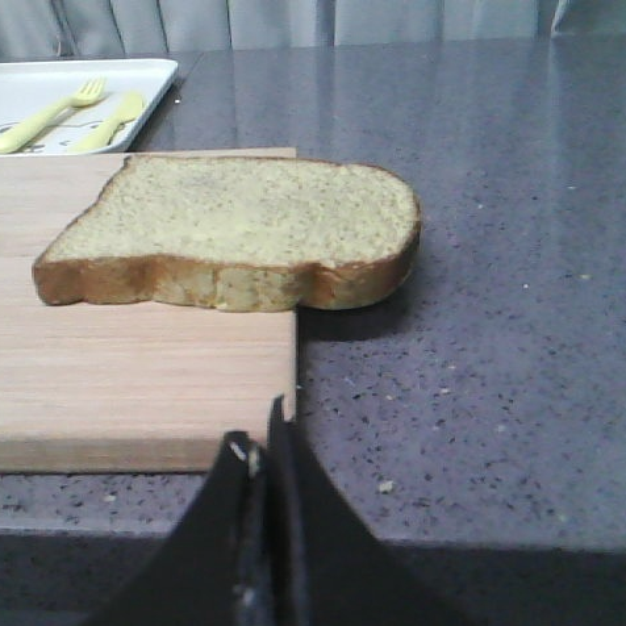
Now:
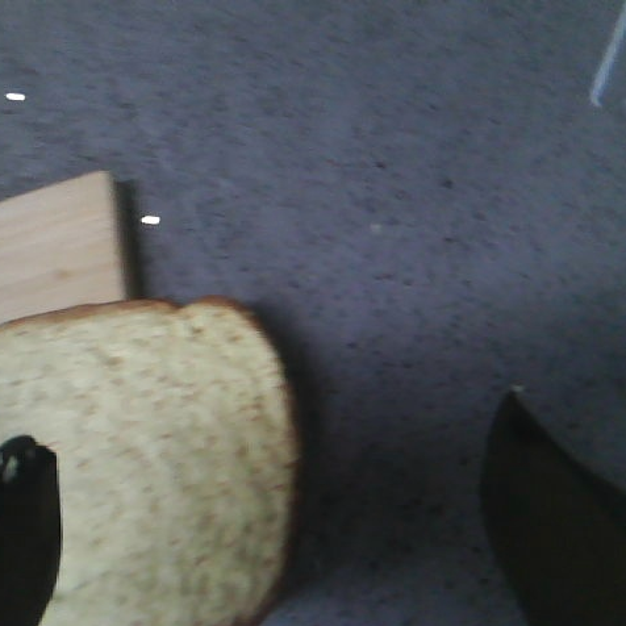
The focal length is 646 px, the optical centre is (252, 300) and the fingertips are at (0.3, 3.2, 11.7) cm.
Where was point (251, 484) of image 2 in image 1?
[383, 223]
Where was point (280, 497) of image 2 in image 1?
[403, 230]
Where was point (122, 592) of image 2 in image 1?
[280, 241]
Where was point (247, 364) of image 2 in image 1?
[388, 187]
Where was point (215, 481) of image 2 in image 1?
[356, 218]
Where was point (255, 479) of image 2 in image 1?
[386, 221]
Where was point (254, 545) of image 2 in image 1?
[380, 241]
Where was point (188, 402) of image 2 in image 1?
[344, 192]
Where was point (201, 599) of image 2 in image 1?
[338, 251]
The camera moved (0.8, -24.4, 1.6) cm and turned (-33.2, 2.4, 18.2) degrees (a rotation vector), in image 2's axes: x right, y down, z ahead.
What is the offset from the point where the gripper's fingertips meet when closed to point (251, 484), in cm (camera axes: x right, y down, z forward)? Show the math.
Match in image 1: (383, 223)
Lens distortion: small
Corrected for the turn = (383, 223) rotated by (33.2, -2.4, -18.2) degrees = (279, -283)
Disparity in y = -283 - 484 = -767 px
Pixels from centre = -283 - 300 = -583 px
Depth = (focal length * move down - pixels from centre * move ahead) / disparity = (646 * (-24.4) - (-583) * 1.6) / (-767) = (-15762.4 - (-932.8)) / (-767) = -14829.6 / (-767) = 19.3 cm
Right of the camera = (x - centre x) * depth / focal length = (251 - 252) * 19.3 / 646 = 0.0 cm
Down from the camera = (y - centre y) * depth / focal length = (484 - 300) * 19.3 / 646 = 5.5 cm
Offset = (right, down, depth) - fingertips = (0.0, 5.5, 19.3) - (0.3, 3.2, 11.7) = (-0.3, 2.3, 7.6) cm
If I closed now, would that point be between the fingertips? no
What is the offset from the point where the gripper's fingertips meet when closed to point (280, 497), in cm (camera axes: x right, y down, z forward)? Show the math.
Match in image 1: (403, 230)
Lens distortion: small
Corrected for the turn = (403, 230) rotated by (33.2, -2.4, -18.2) degrees = (306, -280)
Disparity in y = -280 - 497 = -777 px
Pixels from centre = -280 - 300 = -580 px
Depth = (focal length * move down - pixels from centre * move ahead) / disparity = (646 * (-24.4) - (-580) * 1.6) / (-777) = (-15762.4 - (-928)) / (-777) = -14834.4 / (-777) = 19.1 cm
Right of the camera = (x - centre x) * depth / focal length = (280 - 252) * 19.1 / 646 = 0.8 cm
Down from the camera = (y - centre y) * depth / focal length = (497 - 300) * 19.1 / 646 = 5.8 cm
Offset = (right, down, depth) - fingertips = (0.8, 5.8, 19.1) - (0.3, 3.2, 11.7) = (0.5, 2.6, 7.4) cm
If I closed now, would that point be between the fingertips? no
